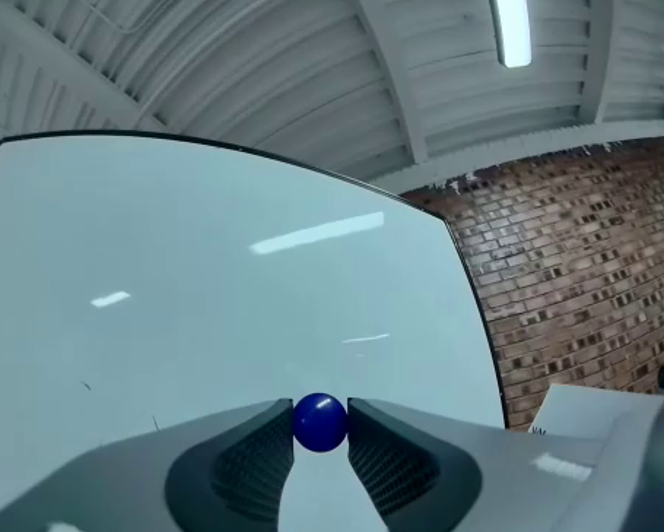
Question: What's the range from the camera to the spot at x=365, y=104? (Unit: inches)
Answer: around 52.9 in

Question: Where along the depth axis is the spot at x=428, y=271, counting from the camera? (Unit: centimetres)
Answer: around 43.3 cm

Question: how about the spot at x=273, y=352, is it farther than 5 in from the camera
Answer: yes

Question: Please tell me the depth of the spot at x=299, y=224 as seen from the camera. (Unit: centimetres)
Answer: around 34.1 cm

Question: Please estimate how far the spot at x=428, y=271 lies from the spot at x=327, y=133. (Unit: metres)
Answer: around 1.465 m

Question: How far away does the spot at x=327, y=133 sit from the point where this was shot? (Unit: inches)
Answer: around 59.3 in

